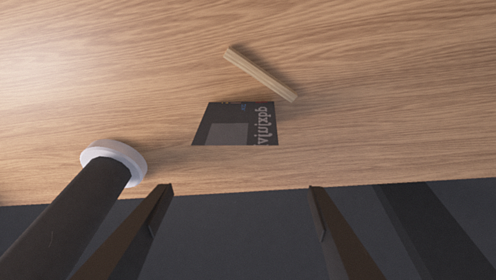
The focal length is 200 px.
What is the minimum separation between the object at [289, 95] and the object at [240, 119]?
Around 1.3 cm.
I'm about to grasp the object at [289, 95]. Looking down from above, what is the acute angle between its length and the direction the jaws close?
Around 35°.
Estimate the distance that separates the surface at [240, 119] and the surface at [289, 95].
Around 6.3 cm.
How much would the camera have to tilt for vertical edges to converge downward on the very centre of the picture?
Around 39°.
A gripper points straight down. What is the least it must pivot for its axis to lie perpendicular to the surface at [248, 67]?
Around 0°.
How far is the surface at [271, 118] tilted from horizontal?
Around 90°.
